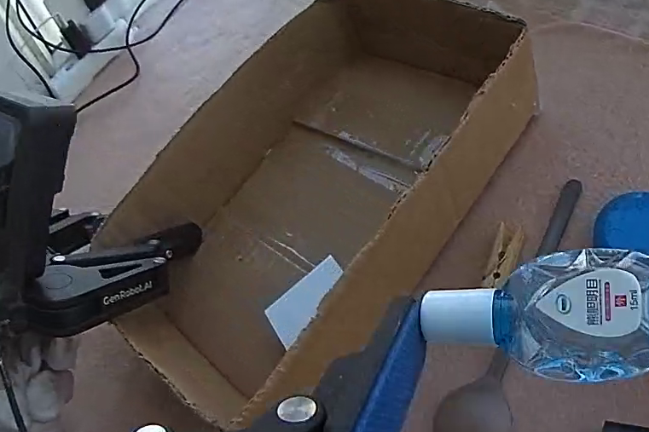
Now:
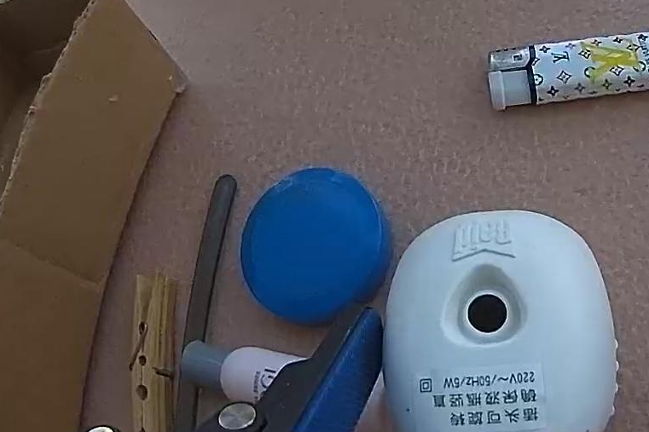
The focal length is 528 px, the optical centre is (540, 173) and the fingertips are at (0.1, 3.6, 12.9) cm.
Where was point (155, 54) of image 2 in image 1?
[533, 84]
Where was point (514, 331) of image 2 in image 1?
out of view
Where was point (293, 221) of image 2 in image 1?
[635, 218]
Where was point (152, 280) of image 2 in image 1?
[514, 228]
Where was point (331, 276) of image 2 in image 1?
out of view
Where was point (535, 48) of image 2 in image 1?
out of view
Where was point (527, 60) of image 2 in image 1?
out of view
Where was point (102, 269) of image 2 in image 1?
[463, 213]
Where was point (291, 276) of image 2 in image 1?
[631, 248]
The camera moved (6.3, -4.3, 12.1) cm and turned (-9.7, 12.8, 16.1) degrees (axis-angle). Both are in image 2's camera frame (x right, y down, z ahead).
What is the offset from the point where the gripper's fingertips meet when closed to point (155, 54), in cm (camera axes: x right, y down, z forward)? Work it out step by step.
Same point in image 1: (533, 84)
Lens distortion: too large to triangulate
Depth by eye ≈ 16.8 cm
Right of the camera ≈ -15.6 cm
Down from the camera ≈ -4.8 cm
Offset = (right, down, depth) - fingertips = (-15.6, -4.8, 16.8) - (0.1, 3.6, 12.9) = (-15.7, -8.4, 3.9) cm
If I closed now, would that point be between the fingertips? no
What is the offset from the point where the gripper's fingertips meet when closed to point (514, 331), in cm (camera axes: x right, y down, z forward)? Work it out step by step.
Same point in image 1: out of view, so can't triangulate
Depth by eye ≈ 10.1 cm
Right of the camera = (x - centre x) × depth / focal length = (514 - 540) × 10.1 / 528 = -0.5 cm
Down from the camera = (y - centre y) × depth / focal length = (331 - 173) × 10.1 / 528 = 3.0 cm
Offset = (right, down, depth) - fingertips = (-0.5, 3.0, 10.1) - (0.1, 3.6, 12.9) = (-0.6, -0.6, -2.8) cm
If I closed now, would that point be between the fingertips? maybe
